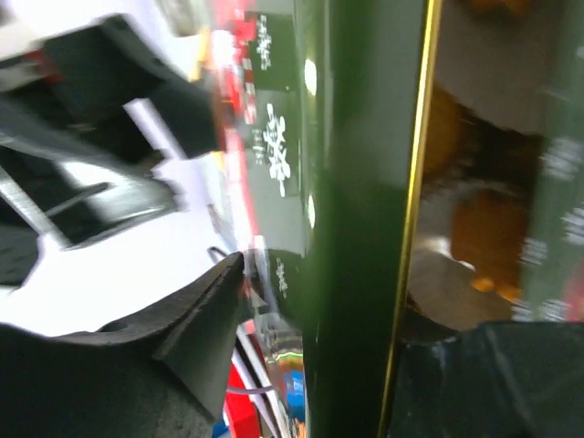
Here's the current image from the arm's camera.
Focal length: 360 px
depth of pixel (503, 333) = 3.3 cm.
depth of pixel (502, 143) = 12.0 cm.
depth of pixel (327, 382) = 7.6 cm.
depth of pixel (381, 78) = 5.4 cm.
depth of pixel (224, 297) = 11.4 cm.
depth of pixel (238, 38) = 10.8 cm.
